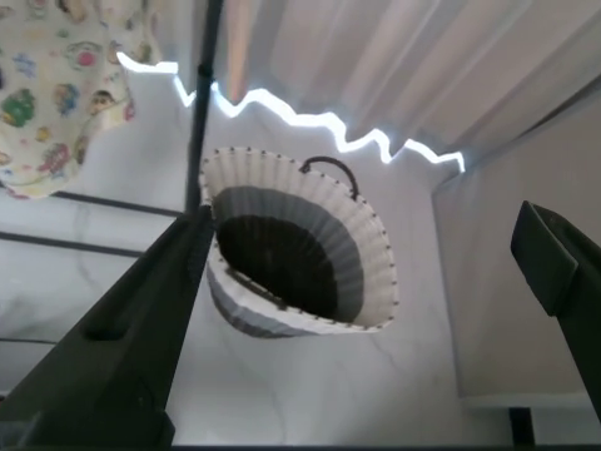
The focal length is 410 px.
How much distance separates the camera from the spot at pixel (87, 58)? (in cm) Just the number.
57.3
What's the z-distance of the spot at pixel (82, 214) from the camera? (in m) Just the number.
1.167
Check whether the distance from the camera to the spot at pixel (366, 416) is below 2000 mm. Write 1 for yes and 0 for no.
1
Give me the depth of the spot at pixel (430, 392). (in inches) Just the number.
50.1
